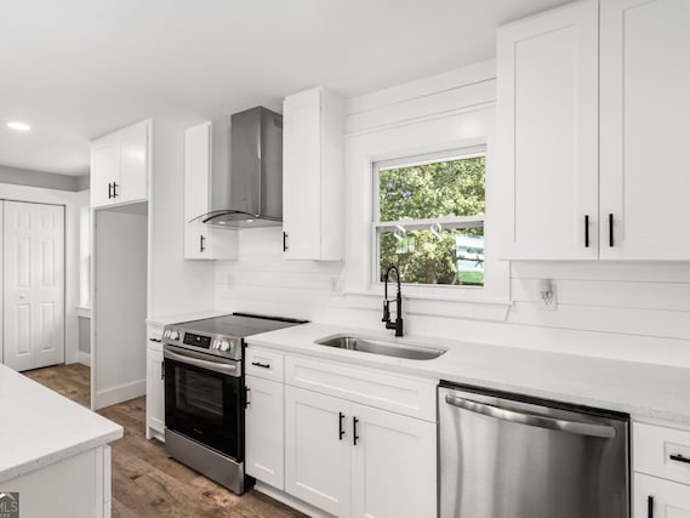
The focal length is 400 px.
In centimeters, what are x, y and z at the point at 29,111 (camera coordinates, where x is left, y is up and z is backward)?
(236, 111, -294)

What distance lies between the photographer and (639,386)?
5.02 feet

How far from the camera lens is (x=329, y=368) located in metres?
2.04

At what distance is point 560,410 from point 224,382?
1755 millimetres

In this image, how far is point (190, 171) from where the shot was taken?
332 cm

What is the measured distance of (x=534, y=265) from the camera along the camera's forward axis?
214cm

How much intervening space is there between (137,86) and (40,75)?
54 centimetres

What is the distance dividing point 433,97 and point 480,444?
6.25ft

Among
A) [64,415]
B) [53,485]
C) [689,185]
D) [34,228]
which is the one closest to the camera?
[53,485]

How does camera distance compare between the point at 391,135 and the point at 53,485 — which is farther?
the point at 391,135

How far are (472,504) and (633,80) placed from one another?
1.79 meters

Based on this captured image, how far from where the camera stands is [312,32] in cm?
198

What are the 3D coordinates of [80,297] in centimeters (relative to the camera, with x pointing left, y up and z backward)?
(351, -51, -523)

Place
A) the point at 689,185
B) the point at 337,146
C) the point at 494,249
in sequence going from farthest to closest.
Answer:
the point at 337,146 → the point at 494,249 → the point at 689,185

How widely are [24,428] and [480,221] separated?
2234 mm

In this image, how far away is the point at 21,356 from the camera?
474cm

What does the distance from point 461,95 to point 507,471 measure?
75.9 inches

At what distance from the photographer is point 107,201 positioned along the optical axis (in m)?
3.50

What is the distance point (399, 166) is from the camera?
8.80 ft

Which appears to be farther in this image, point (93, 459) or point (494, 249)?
point (494, 249)

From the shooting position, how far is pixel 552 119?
179cm

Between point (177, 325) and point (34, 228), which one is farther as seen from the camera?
point (34, 228)

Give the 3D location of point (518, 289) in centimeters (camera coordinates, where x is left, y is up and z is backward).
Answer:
(-92, -16, -218)
